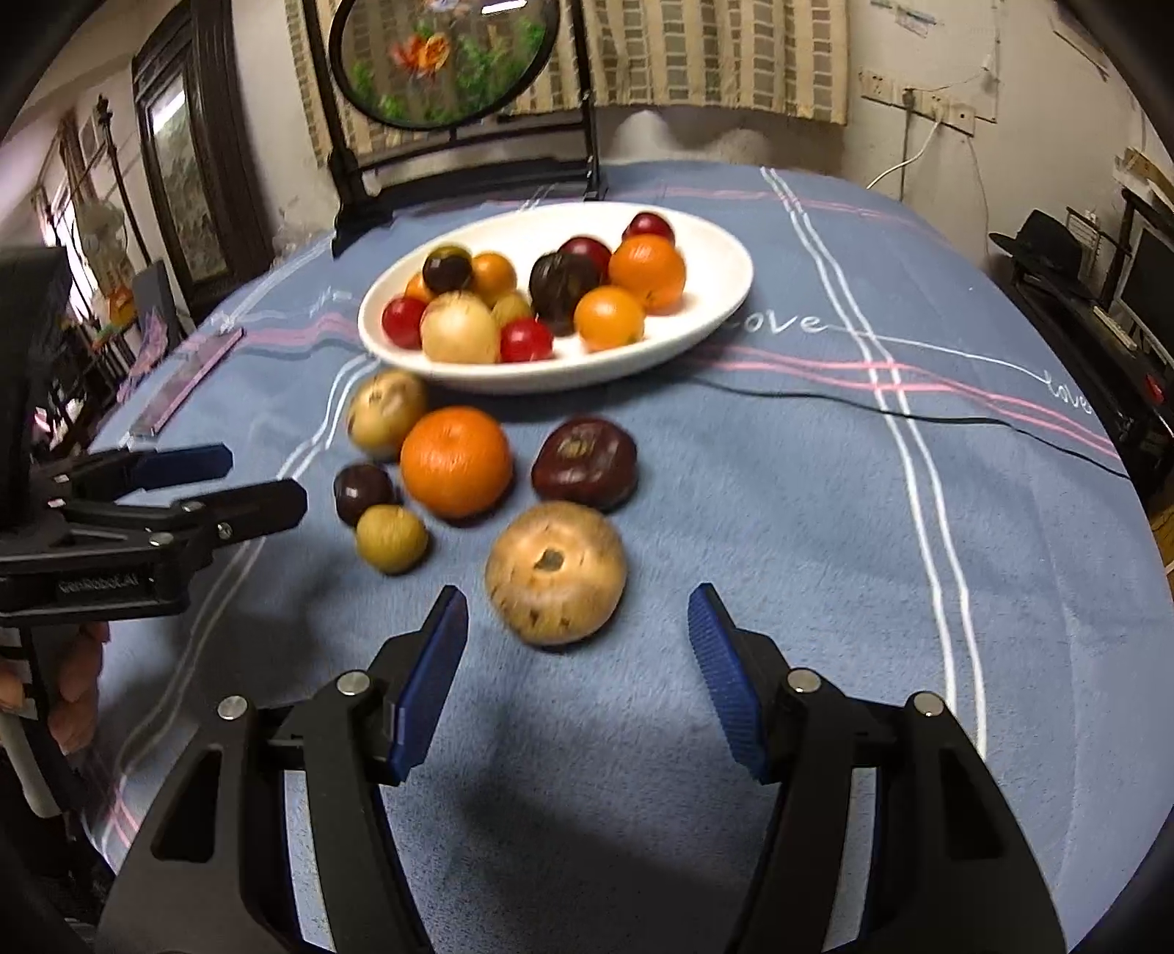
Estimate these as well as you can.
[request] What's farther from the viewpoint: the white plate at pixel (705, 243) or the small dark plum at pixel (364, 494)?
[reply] white plate
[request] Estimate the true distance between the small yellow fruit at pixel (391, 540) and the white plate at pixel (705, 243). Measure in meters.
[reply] 0.279
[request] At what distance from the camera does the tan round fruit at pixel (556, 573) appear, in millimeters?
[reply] 128
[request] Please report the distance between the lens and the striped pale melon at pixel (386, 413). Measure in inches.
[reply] 7.5
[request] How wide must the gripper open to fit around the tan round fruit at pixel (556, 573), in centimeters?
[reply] 4.5
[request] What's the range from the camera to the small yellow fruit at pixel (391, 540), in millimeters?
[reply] 152
